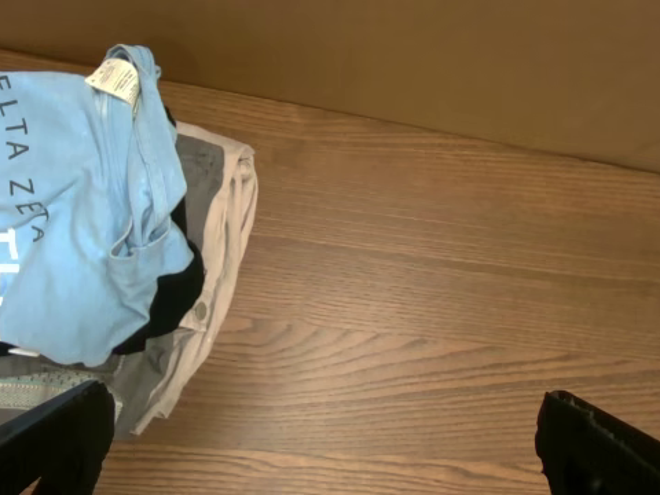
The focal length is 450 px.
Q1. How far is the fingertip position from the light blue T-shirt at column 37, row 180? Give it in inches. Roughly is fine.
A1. Close to 11 in.

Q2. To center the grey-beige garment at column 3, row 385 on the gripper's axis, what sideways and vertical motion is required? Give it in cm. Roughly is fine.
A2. Go 26 cm left and 18 cm down.

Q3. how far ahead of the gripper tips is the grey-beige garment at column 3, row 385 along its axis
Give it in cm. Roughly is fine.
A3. It's 20 cm.

